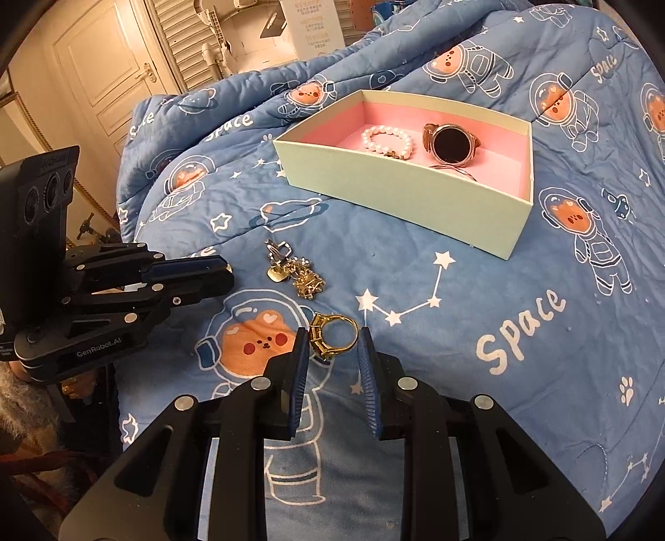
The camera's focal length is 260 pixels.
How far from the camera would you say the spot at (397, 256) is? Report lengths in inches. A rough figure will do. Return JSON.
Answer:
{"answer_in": 6}
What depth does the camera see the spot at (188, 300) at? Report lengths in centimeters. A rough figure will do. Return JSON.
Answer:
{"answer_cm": 13}
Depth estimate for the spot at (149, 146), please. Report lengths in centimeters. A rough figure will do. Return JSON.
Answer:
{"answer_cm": 27}
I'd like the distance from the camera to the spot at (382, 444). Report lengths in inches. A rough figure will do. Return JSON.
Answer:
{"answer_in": 4}
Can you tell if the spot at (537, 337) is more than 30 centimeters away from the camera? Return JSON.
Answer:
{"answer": false}
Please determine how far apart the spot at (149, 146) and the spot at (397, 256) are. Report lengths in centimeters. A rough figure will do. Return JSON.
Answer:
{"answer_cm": 36}
